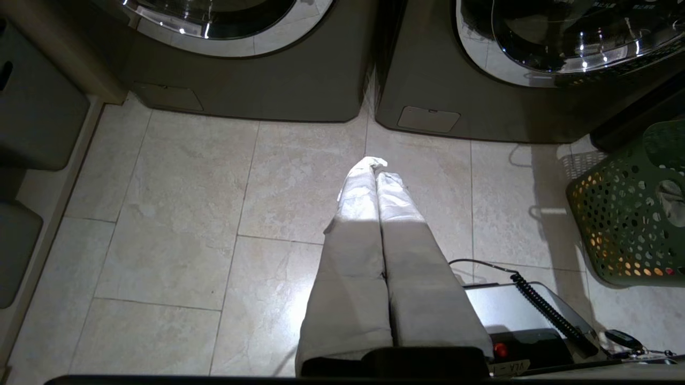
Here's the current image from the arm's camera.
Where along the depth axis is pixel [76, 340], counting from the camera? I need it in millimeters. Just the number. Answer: 897
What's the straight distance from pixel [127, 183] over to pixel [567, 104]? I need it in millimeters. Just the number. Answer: 1275
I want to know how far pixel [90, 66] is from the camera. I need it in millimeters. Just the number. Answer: 947
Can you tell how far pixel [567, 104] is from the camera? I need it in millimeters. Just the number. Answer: 923
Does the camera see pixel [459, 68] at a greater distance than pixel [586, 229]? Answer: no
